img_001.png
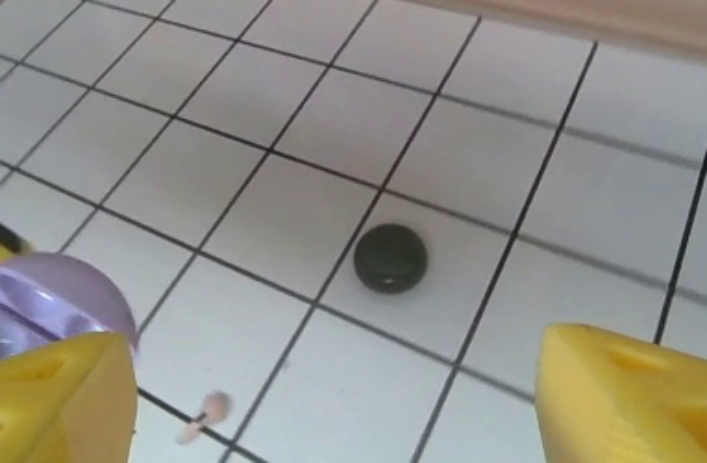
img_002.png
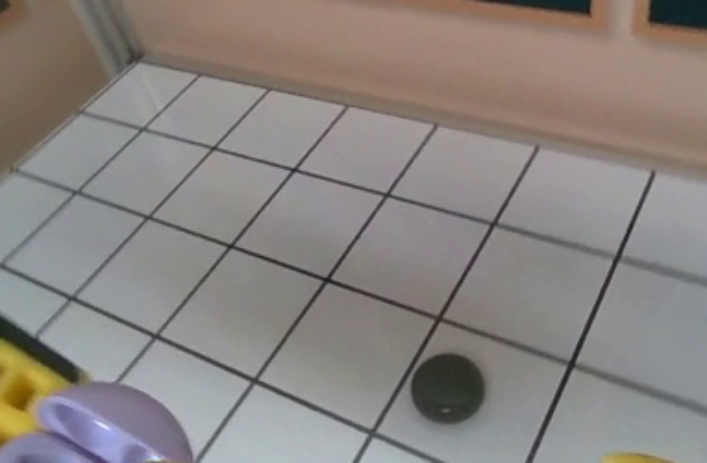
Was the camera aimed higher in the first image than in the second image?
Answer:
no
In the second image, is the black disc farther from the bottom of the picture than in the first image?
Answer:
no
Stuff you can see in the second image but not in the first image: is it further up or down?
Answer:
up
